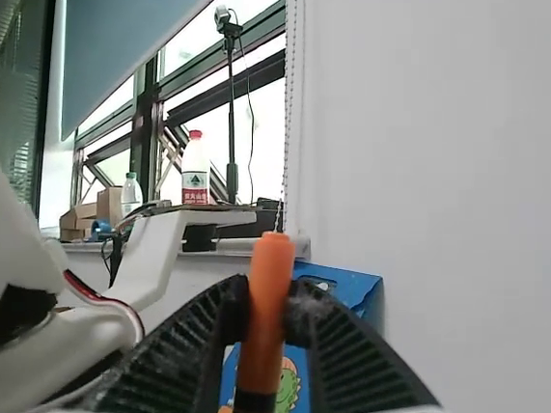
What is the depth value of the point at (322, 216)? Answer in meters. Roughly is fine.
0.64m.
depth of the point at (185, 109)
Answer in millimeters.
1421mm.
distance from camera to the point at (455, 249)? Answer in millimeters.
472mm.
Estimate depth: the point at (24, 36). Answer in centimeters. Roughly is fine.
239cm.
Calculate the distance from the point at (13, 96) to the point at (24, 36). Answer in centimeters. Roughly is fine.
34cm.
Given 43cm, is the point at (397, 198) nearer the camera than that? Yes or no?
No.
